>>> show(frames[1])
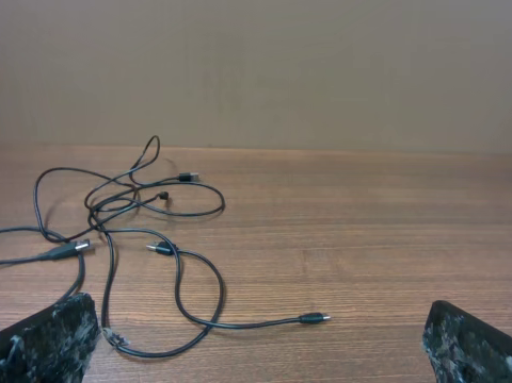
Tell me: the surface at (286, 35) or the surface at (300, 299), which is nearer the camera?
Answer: The surface at (300, 299) is closer to the camera.
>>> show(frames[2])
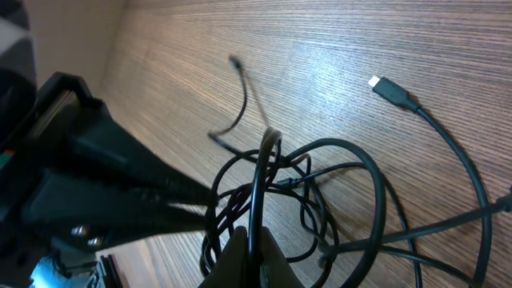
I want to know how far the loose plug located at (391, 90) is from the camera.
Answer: I'd say 7.3 inches.
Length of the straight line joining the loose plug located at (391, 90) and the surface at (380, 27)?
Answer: That's roughly 2.2 inches.
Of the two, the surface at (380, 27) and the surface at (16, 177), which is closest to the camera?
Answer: Closer: the surface at (16, 177)
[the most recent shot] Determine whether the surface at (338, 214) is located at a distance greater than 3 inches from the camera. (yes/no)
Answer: Yes.
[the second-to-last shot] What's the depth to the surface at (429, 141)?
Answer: That's 24.9 inches.
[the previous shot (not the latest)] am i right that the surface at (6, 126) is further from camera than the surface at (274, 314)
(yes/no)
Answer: Yes.
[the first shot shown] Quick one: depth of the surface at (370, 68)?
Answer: 22.1 inches from the camera.
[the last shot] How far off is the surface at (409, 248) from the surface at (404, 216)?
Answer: My estimate is 0.8 inches.
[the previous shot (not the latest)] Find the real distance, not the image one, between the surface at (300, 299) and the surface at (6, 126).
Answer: That's roughly 22.6 inches.
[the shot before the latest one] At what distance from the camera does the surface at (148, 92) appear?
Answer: The depth is 22.5 inches.
